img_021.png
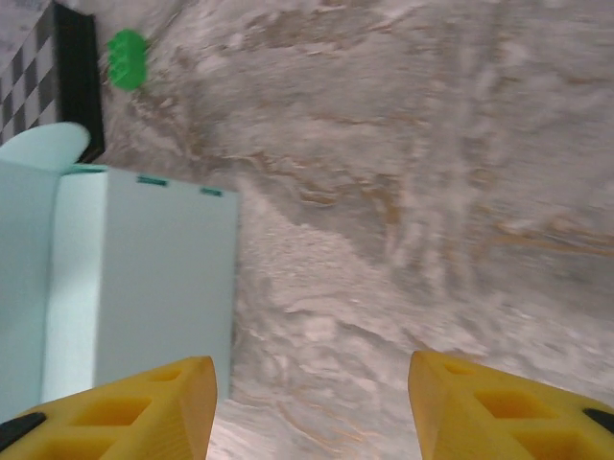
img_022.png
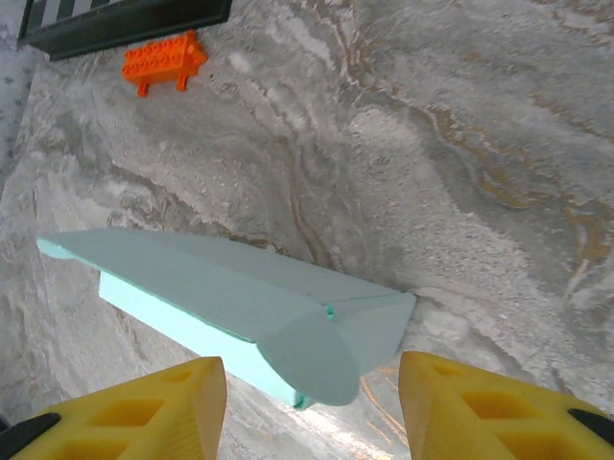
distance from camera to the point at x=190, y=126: 35.5 centimetres
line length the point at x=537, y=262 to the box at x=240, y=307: 15.7 centimetres
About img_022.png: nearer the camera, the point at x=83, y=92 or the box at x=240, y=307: the box at x=240, y=307
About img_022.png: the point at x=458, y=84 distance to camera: 22.8 centimetres
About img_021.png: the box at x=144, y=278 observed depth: 21.4 centimetres
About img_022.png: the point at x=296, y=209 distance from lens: 27.8 centimetres
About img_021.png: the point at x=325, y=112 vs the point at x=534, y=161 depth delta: 6.9 centimetres
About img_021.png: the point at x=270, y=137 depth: 26.2 centimetres
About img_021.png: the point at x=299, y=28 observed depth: 25.3 centimetres
